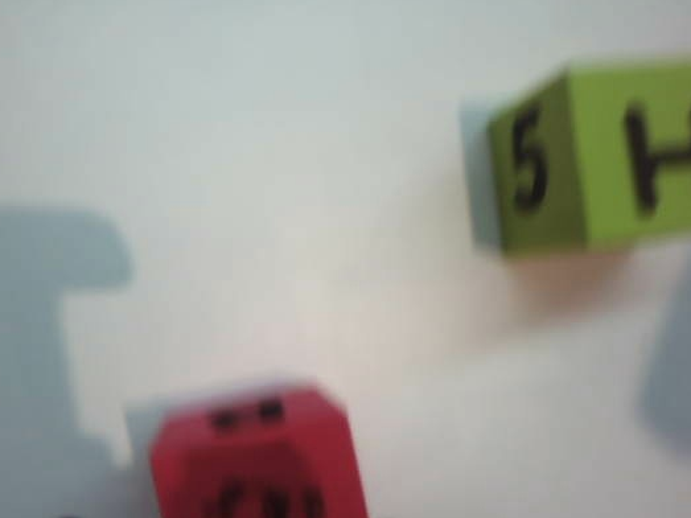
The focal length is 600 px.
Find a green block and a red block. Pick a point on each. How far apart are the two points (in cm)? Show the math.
Green block: pixel (596, 152), depth: about 16.0 cm
Red block: pixel (258, 486), depth: about 14.7 cm
Difference in the image plane: about 12.3 cm
Depth difference = 16.0 - 14.7 = 1.3 cm
Distance = sqrt(difference in the image plane^2 + depth difference^2) = sqrt(12.3^2 + 1.3^2) = 12.4 cm
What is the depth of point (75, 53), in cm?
19.4
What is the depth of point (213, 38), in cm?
19.9
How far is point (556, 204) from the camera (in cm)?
17.2
